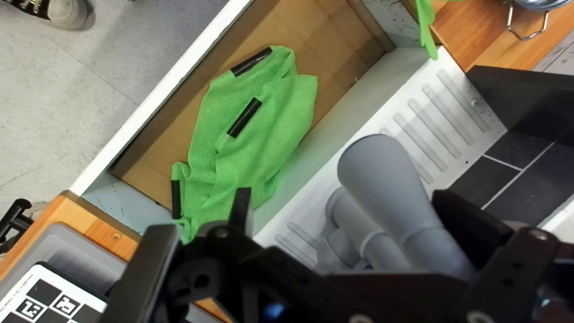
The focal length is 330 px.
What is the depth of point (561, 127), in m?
0.258
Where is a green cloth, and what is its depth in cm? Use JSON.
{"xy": [234, 163], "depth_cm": 36.8}
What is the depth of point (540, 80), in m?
0.238
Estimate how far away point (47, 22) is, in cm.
72.4
